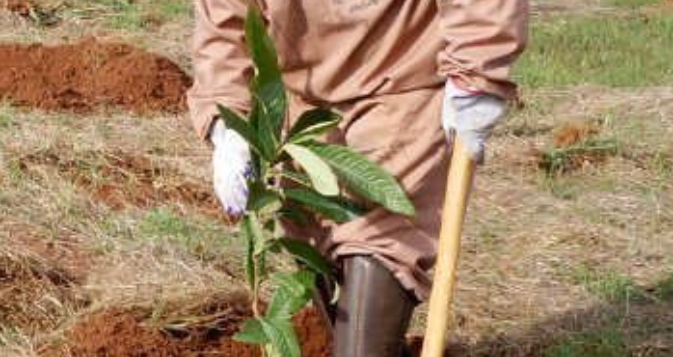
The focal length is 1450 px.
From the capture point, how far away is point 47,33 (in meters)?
8.42

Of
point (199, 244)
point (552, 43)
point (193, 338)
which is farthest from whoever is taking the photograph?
point (552, 43)

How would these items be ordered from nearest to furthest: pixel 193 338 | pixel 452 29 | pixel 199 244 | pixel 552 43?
pixel 452 29, pixel 193 338, pixel 199 244, pixel 552 43

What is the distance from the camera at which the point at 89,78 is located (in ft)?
23.2

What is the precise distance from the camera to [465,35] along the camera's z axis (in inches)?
119

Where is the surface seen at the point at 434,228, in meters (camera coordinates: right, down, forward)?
(0.23, 0.12, 3.38)

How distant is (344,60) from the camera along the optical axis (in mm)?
3307

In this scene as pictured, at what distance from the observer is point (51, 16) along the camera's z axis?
29.0 feet

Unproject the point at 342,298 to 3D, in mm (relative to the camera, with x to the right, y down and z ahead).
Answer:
(13, 278, 3403)

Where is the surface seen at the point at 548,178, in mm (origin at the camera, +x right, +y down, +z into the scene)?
(846, -1, 5829)

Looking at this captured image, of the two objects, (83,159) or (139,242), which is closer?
(139,242)

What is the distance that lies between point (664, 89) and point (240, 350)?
3601 mm

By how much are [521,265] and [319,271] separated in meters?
1.70

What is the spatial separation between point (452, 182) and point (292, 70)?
0.51 meters

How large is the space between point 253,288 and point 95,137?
299cm

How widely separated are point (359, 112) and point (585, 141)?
2979 mm

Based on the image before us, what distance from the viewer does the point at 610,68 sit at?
307 inches

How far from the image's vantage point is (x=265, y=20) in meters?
3.39

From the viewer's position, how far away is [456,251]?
10.5ft

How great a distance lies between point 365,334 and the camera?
3.37 m

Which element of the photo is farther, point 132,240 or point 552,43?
point 552,43

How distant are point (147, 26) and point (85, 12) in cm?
51

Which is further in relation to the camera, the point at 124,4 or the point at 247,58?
the point at 124,4
